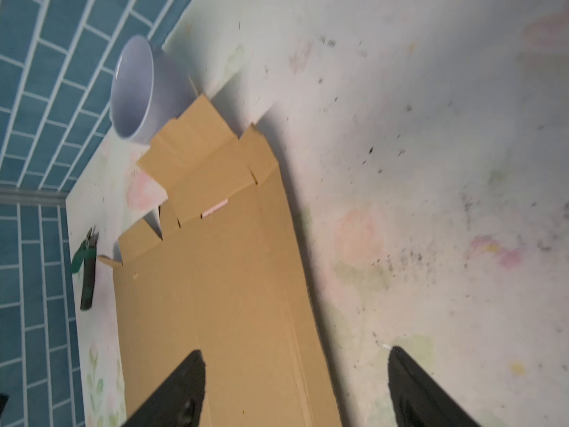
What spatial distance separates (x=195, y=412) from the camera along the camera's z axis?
8.4 centimetres

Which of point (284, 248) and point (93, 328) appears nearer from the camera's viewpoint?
point (284, 248)

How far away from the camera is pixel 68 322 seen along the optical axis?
2.255ft

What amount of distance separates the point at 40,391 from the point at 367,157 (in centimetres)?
90.7

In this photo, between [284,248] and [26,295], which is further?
[26,295]

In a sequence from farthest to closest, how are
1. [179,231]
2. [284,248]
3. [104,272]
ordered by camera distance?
1. [104,272]
2. [179,231]
3. [284,248]

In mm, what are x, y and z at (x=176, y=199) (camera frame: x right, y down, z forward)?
(-169, -20, 385)

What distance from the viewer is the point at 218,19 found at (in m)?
0.348

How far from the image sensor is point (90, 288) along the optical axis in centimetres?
58.0

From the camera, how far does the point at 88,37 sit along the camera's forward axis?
43.7 cm

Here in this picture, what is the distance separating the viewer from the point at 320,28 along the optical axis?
247 millimetres

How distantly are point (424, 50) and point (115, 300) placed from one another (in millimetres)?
649

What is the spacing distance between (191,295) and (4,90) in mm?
523

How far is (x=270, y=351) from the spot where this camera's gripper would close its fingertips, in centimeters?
19.1

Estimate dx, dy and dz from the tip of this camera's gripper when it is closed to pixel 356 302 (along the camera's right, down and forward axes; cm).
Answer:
(6.1, 2.0, 11.5)

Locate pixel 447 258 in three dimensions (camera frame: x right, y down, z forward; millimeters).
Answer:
(119, 31, 171)

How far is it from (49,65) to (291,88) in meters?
0.494

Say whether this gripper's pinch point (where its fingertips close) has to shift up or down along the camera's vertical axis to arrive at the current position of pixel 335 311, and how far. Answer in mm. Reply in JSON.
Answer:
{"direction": "down", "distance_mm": 32}

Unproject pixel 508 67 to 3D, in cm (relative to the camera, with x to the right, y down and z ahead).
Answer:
(14.9, -9.1, 15.9)

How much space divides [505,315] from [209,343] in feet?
1.034

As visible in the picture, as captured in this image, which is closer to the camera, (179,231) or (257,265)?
(257,265)

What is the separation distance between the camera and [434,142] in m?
0.181

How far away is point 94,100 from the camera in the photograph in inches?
21.44

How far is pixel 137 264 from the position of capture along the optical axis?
1.522 ft

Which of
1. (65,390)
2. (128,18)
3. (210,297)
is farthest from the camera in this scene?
(65,390)

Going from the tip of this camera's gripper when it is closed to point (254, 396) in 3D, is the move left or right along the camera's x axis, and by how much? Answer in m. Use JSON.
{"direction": "left", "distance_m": 0.037}

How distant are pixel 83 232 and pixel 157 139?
0.542 metres
